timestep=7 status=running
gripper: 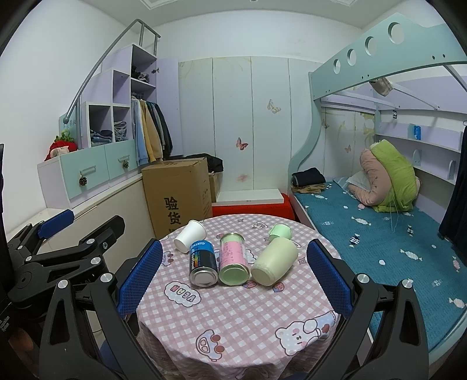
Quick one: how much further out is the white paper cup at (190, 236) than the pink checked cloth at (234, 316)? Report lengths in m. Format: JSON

{"result_m": 0.21}

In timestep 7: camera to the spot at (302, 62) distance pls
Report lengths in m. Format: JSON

{"result_m": 1.48}

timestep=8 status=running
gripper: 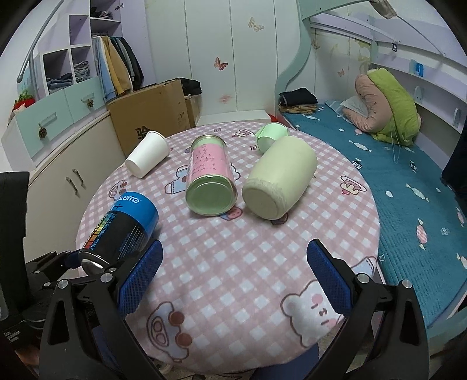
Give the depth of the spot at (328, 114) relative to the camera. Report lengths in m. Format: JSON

{"result_m": 1.36}

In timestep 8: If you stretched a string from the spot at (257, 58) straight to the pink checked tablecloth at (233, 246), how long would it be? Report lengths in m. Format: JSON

{"result_m": 1.68}

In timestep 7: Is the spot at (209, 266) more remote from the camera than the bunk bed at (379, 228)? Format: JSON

{"result": false}

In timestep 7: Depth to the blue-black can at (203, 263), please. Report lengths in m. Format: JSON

{"result_m": 0.36}

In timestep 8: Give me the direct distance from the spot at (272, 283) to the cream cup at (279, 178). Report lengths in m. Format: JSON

{"result_m": 0.12}

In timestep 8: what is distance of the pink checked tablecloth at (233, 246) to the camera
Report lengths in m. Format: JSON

{"result_m": 0.21}

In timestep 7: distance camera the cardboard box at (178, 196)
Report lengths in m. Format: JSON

{"result_m": 1.24}

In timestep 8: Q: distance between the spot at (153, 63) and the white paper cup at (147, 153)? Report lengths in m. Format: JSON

{"result_m": 1.53}

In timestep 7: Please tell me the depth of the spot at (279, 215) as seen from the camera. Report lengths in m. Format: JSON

{"result_m": 1.60}

